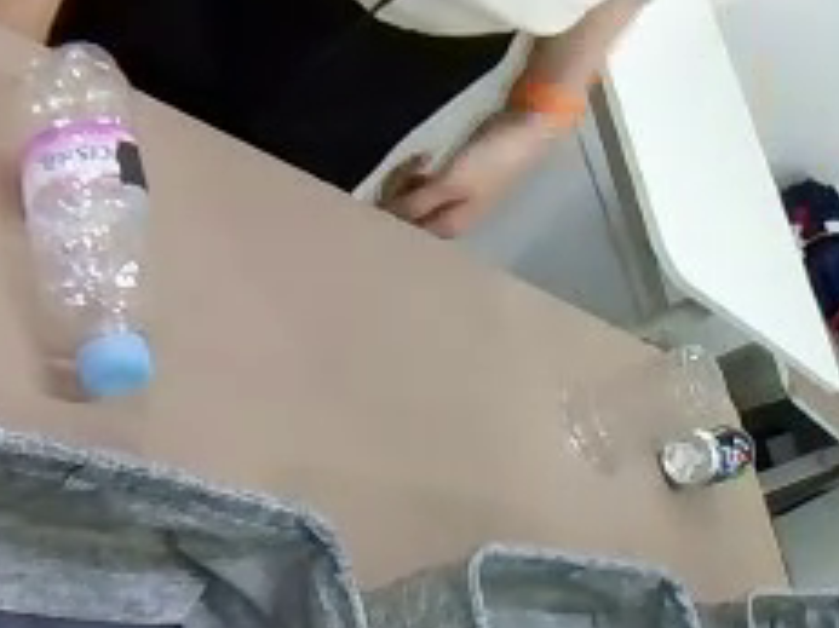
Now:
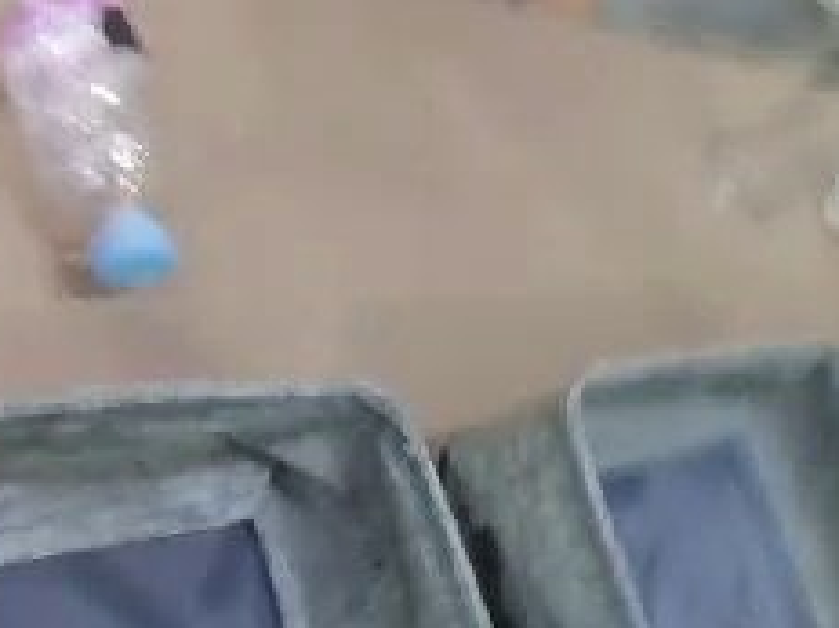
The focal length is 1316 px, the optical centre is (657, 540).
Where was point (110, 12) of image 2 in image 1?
[125, 146]
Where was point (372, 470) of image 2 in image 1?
[299, 594]
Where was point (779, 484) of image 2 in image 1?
out of view
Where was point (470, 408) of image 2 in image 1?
[361, 577]
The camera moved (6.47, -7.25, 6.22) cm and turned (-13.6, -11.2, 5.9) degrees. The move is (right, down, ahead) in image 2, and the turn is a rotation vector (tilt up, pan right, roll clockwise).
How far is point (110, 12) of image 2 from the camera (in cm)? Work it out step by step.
Match in image 1: (125, 146)
Lens distortion: too large to triangulate
Depth by eye ~ 47.2 cm
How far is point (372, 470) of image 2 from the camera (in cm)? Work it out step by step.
Match in image 1: (299, 594)
Lens distortion: too large to triangulate
Depth by eye ~ 50.8 cm
